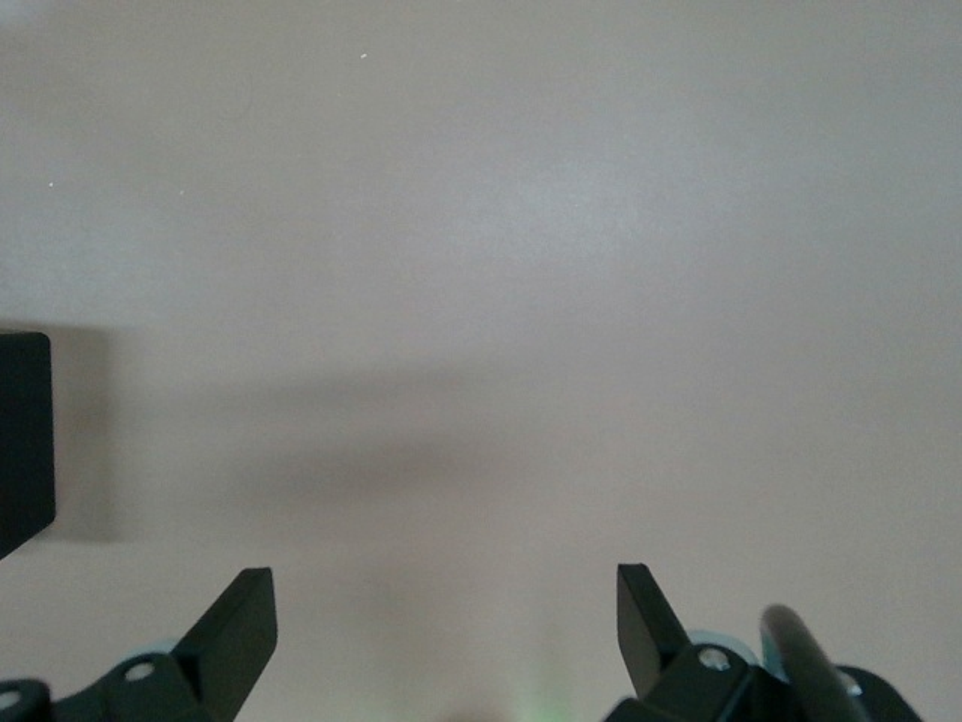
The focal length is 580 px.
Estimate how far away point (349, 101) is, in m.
0.600
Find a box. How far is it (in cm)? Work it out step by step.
Position in the image: (23, 436)
Edge pixels: (28, 333), (28, 540)
Span in the image = 540 − 333 = 207 px
Real span ≈ 22.1 cm
Depth = focal length × real span / span in the image = 580 × 22.1 / 207 = 61.9 cm
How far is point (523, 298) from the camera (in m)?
0.630
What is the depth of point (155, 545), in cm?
67.4
